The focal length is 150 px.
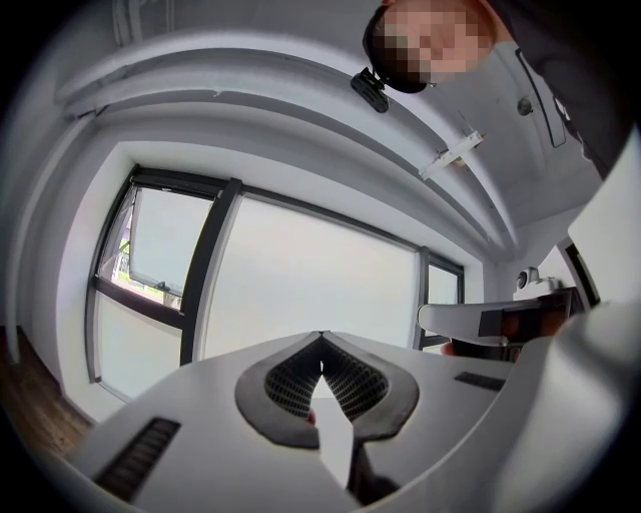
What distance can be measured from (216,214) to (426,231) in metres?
1.407

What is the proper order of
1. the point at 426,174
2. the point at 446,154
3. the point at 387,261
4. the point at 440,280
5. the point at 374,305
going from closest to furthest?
the point at 446,154 < the point at 426,174 < the point at 374,305 < the point at 387,261 < the point at 440,280

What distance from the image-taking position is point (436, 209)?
3.346ft

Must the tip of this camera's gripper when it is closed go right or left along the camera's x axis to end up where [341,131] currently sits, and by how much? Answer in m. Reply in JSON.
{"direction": "right", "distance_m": 0.101}

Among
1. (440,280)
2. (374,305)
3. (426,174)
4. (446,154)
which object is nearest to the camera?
(446,154)

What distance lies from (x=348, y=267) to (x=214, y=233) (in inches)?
33.82

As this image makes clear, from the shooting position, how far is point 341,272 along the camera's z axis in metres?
1.027

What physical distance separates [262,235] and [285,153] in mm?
488

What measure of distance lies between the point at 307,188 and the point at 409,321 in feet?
4.352

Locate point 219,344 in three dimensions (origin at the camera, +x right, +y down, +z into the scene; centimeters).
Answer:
(-57.4, 49.2, 70.3)

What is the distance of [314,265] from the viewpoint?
3.196 feet

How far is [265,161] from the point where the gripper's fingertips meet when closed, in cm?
80.3

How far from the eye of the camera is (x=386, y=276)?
1153 mm

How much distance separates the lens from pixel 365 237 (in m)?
1.146

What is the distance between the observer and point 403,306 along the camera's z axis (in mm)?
1168

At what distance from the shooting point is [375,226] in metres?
1.109

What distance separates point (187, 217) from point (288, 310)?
35.09 inches

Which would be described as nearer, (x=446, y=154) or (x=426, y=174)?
(x=446, y=154)

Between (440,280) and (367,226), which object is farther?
(440,280)

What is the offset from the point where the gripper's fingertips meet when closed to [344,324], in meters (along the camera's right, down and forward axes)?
(0.153, 0.393, 0.858)

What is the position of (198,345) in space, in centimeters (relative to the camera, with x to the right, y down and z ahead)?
(-65.9, 47.3, 62.2)

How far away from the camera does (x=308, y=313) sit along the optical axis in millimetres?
907

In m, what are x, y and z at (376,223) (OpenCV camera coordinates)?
(0.412, -0.254, 1.065)

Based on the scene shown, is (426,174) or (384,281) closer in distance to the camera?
(426,174)

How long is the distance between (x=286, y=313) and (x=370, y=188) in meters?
0.875

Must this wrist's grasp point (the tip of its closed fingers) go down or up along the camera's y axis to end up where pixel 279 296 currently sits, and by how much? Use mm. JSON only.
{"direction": "down", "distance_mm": 173}

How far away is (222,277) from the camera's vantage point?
2.551 ft
